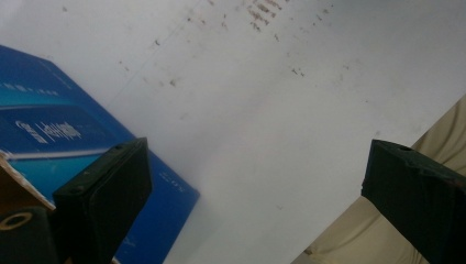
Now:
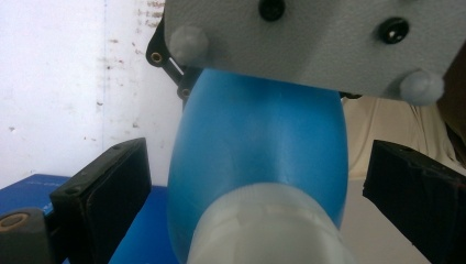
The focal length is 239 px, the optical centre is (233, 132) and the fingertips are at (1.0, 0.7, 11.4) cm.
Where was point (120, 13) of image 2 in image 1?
out of view
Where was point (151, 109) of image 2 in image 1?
[198, 78]
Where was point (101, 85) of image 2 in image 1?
[171, 29]
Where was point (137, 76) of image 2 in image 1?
[208, 44]
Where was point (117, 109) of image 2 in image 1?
[168, 57]
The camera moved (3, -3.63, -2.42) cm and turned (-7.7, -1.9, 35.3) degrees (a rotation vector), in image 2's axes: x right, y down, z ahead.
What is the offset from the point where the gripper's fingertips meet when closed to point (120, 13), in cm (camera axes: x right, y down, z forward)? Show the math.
In image 1: out of view, so can't triangulate
Depth: about 27.8 cm
Right of the camera: about -13.3 cm
Down from the camera: about -13.9 cm
From the fingertips = (right, down, depth) - fingertips = (-13.3, -13.9, 27.8) - (1.0, 0.7, 11.4) = (-14.3, -14.6, 16.4) cm
Between the fingers? no
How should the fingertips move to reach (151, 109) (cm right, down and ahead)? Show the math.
In image 1: (198, 78)
Lens distortion: small
Corrected for the turn = (198, 78) rotated by (7.7, 1.9, -35.3) degrees = (169, 75)
Disparity in y = 75 - 109 = -34 px
Pixels from centre = 75 - 132 = -57 px
Depth = (focal length * move down - pixels from centre * move ahead) / disparity = (239 * (-3.63) - (-57) * (-2.42)) / (-34) = (-867.57 - 137.94) / (-34) = -1005.51 / (-34) = 29.6 cm
Right of the camera = (x - centre x) * depth / focal length = (151 - 233) * 29.6 / 239 = -10.2 cm
Down from the camera = (y - centre y) * depth / focal length = (109 - 132) * 29.6 / 239 = -2.8 cm
From the fingertips = (right, down, depth) - fingertips = (-10.2, -2.8, 29.6) - (1.0, 0.7, 11.4) = (-11.2, -3.5, 18.2) cm
Between the fingers? no
